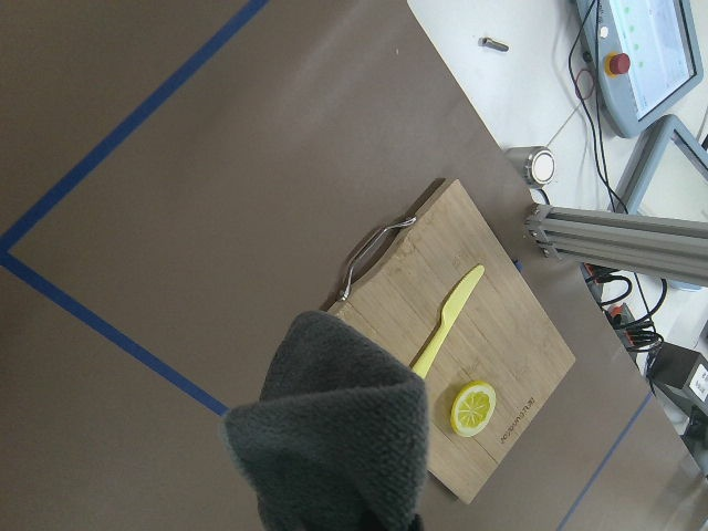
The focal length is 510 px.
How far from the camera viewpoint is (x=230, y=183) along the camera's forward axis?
1.443 feet

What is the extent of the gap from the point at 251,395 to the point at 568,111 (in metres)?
0.613

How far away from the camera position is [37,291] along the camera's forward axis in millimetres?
385

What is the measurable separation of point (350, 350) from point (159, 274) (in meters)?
0.311

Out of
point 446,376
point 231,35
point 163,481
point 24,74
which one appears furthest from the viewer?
point 446,376

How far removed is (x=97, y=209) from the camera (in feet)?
1.293

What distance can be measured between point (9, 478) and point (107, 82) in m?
0.314

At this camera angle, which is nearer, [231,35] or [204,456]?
[231,35]

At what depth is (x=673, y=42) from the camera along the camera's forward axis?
0.807 metres

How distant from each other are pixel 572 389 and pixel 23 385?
0.655m

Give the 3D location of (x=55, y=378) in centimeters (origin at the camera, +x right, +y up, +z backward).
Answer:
(-23.4, -8.6, -40.2)

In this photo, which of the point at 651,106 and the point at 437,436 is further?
the point at 651,106

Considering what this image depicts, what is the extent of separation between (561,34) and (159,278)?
64.7 centimetres

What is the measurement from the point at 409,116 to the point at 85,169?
0.975 feet

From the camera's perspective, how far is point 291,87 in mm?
451

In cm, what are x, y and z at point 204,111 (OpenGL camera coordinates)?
(-12.2, 12.8, -41.9)

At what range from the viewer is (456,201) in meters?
0.541

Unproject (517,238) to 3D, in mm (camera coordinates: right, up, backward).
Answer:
(194, 36, -614)

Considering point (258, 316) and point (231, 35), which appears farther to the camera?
point (258, 316)

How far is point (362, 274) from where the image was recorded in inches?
20.31

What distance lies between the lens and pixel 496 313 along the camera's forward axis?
23.68 inches

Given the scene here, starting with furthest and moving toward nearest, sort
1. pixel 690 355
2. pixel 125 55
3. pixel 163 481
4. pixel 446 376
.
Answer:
pixel 690 355
pixel 446 376
pixel 163 481
pixel 125 55

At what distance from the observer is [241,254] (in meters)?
0.456
